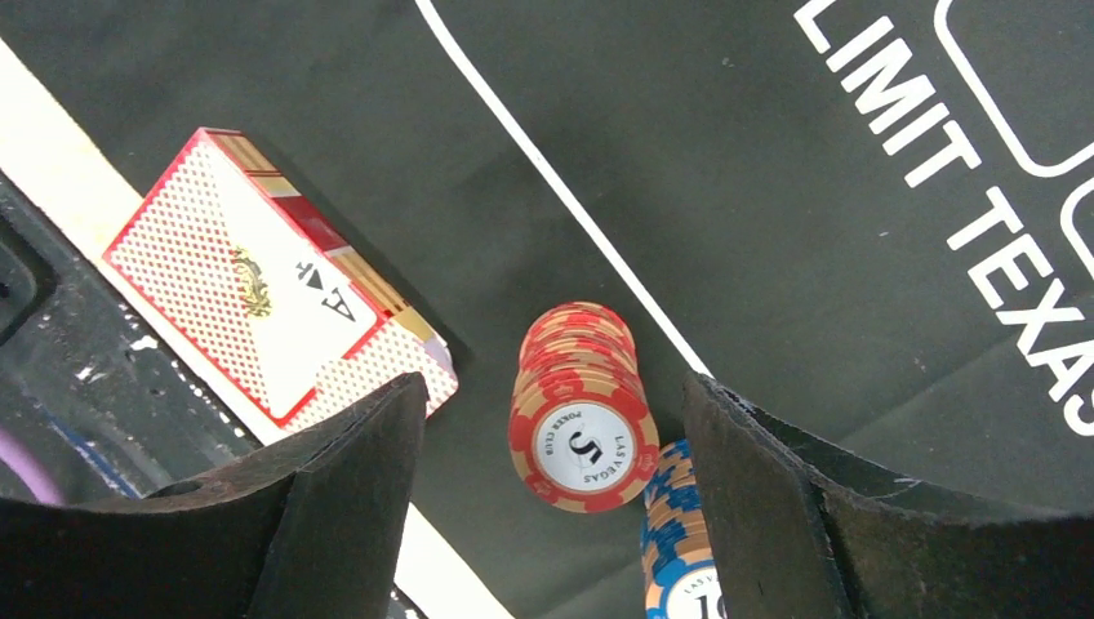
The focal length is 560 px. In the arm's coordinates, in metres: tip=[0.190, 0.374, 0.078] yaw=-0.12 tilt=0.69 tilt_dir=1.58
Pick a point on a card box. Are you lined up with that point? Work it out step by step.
Card box: at (258, 283)
Spot straight below the gripper: (550, 416)
Gap right in the picture ≈ -0.109 m
Gap up in the picture ≈ 0.031 m
Picture right, in the arm's axes = (cos(yaw), sin(yaw)) = (cos(-0.12), sin(-0.12)) = (0.993, -0.120)
Picture up, in the arm's axes = (-sin(yaw), cos(yaw)) = (0.120, 0.993)
Move = gap right × picture right + gap up × picture up = -0.109 × (0.993, -0.120) + 0.031 × (0.120, 0.993) = (-0.105, 0.044) m
Target = tip + move = (0.190, 0.374) + (-0.105, 0.044) = (0.085, 0.418) m
Distance to move = √((-0.105)² + 0.044²) = 0.114 m
Lined up (within 0.02 m)? 0.114 ≥ 0.02, so no
